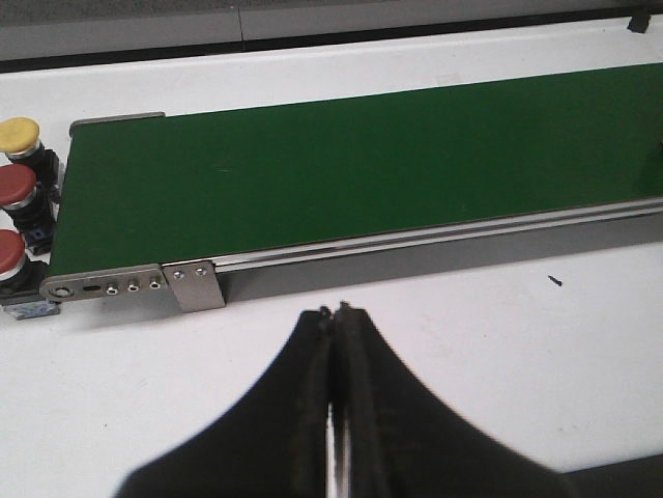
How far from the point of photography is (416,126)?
0.43 m

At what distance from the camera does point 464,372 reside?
0.38m

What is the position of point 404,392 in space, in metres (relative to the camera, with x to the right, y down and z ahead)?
(0.012, 0.027, 0.082)

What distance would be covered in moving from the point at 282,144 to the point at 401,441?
367 mm

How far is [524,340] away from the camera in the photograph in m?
0.40

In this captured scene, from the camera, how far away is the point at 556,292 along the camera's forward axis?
0.42 meters

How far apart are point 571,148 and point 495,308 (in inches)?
5.67

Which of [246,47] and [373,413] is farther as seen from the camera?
[246,47]

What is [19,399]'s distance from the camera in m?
0.37

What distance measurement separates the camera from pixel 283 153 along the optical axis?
0.41m

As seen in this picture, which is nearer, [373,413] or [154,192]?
[373,413]

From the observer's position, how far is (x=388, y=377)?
0.284 feet

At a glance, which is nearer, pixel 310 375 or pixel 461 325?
pixel 310 375

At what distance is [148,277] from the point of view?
1.152ft

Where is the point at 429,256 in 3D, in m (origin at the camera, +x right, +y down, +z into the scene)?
(0.084, 0.027, 0.439)

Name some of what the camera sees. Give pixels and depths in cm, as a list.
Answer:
- yellow button [18,135]: 41.6 cm

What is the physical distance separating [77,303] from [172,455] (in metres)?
0.39

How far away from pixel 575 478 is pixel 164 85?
0.52 meters
